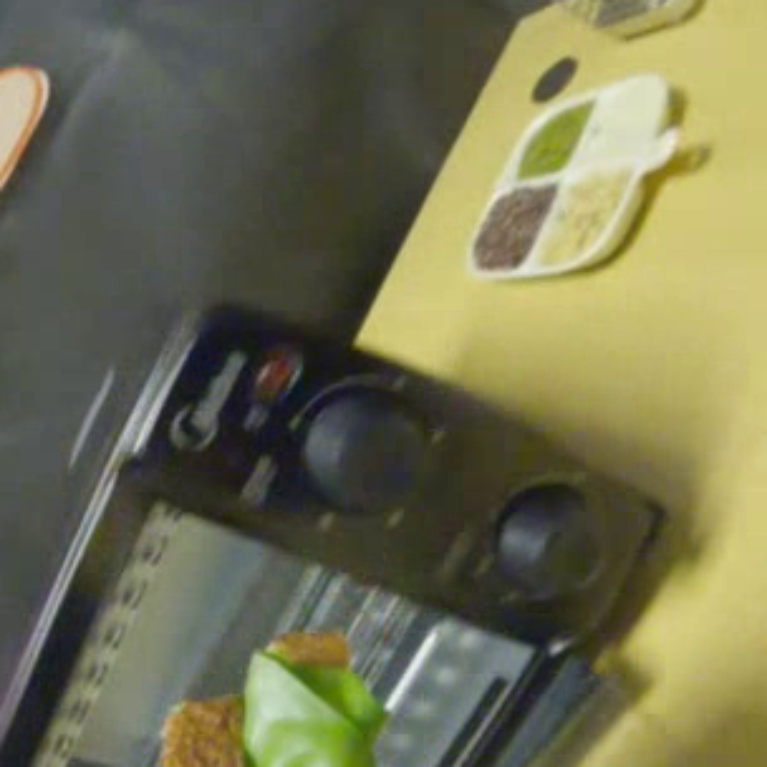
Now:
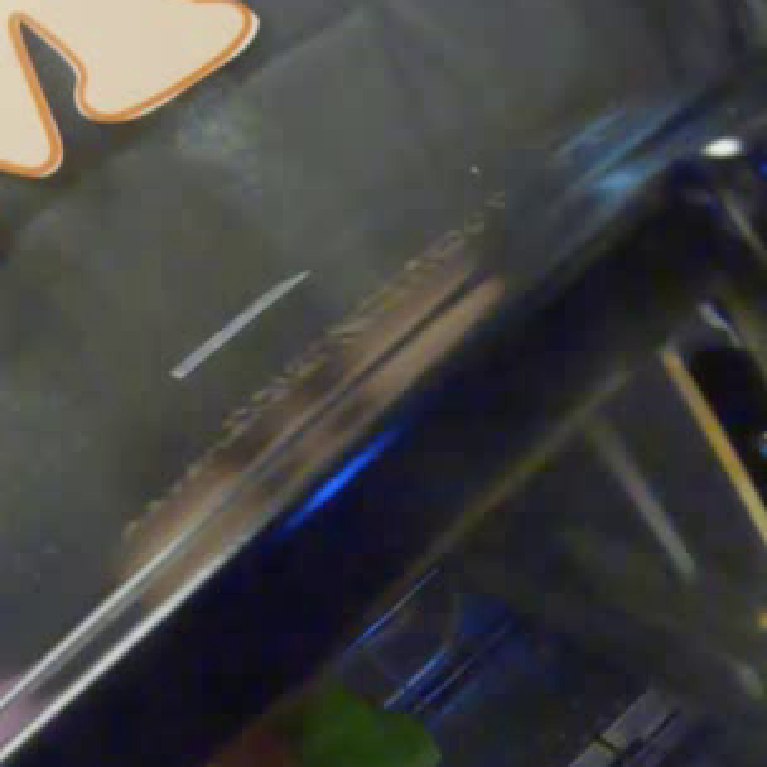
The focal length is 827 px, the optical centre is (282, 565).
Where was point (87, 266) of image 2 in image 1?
[14, 322]
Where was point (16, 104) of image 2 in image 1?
out of view
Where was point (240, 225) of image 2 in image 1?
[109, 244]
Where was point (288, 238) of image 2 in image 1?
[150, 246]
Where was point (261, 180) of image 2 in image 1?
[107, 205]
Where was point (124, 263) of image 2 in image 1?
[40, 313]
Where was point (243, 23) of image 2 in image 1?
[35, 85]
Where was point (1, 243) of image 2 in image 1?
out of view
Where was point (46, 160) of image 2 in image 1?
out of view
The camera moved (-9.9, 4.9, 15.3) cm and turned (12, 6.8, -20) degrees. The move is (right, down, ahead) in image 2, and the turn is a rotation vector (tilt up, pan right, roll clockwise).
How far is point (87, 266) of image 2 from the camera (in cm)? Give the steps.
Match in image 1: (14, 322)
Lens distortion: too large to triangulate
Estimated depth: about 48.0 cm
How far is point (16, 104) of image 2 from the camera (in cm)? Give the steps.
Match in image 1: out of view, so can't triangulate
Estimated depth: about 43.2 cm
